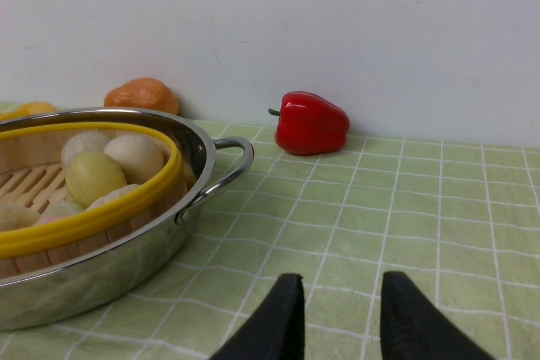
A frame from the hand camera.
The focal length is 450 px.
### width of the pepper @ (313,126) (meters)? Tell me briefly.
I'd estimate 0.087 m.

### camera to the pepper @ (313,126) distance pls
I need it in meters. Tell me briefly.
That's 0.530 m.

### At what distance from the camera does the pot @ (46,295) appear (meters)? Tell me briefly.
Estimated at 0.299 m.

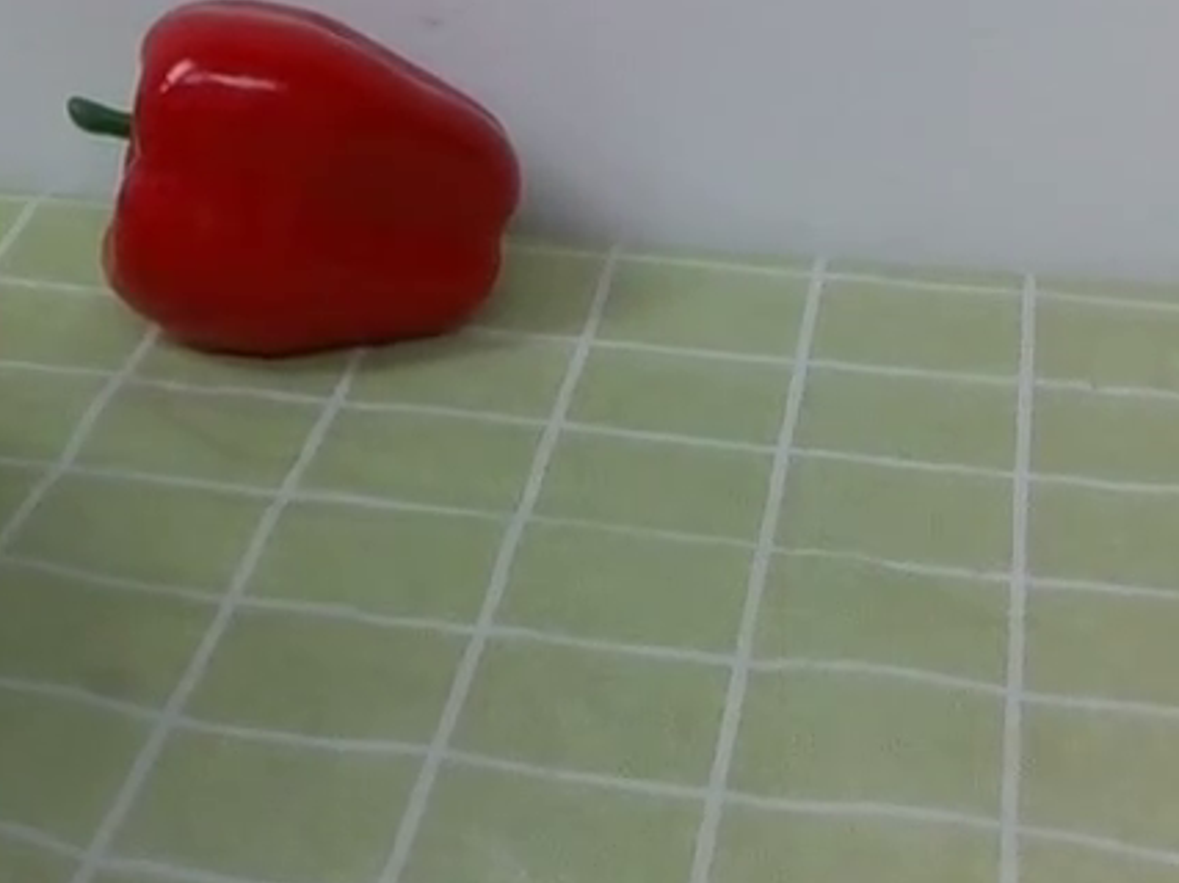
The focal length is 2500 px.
### camera to the pepper @ (318,177) distance pls
I need it in meters. Tell me briefly.
That's 0.528 m.

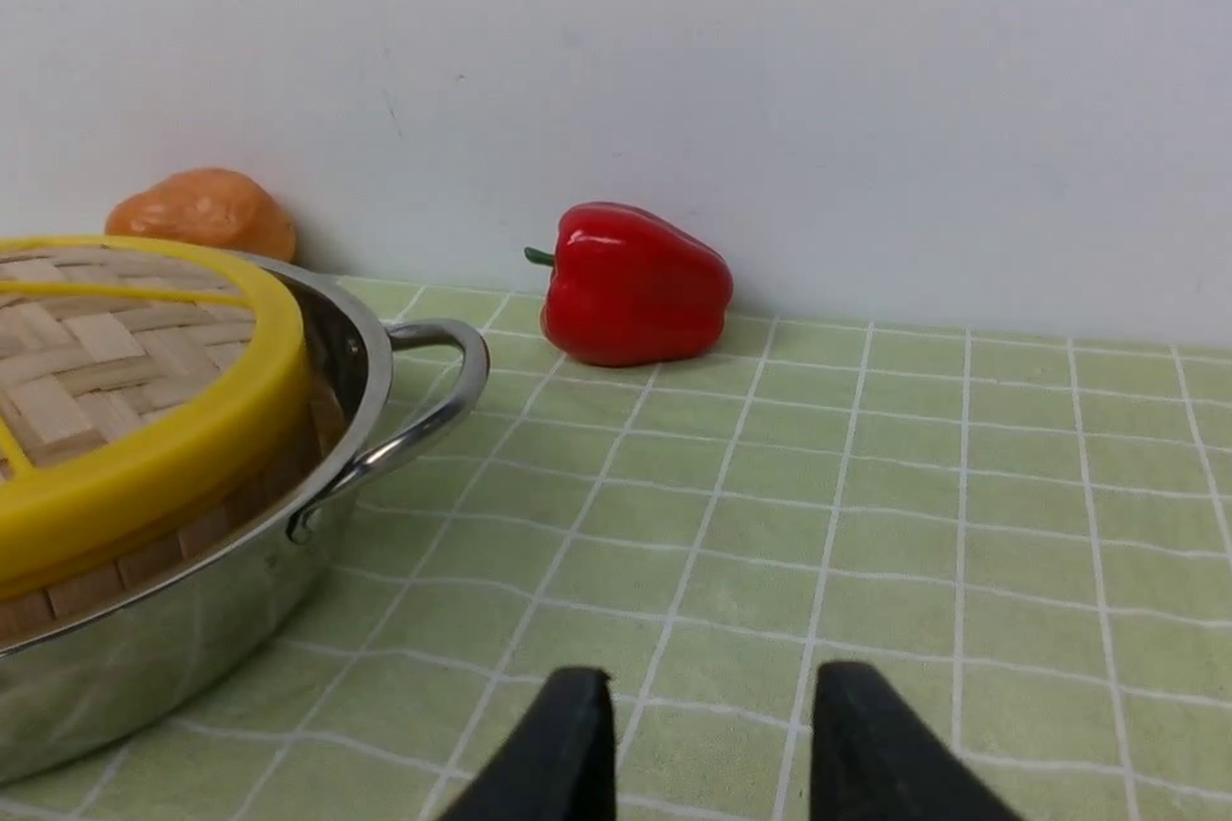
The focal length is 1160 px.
### camera to the pepper @ (637,297) distance pls
I need it in meters. Tell me briefly.
That's 0.532 m.

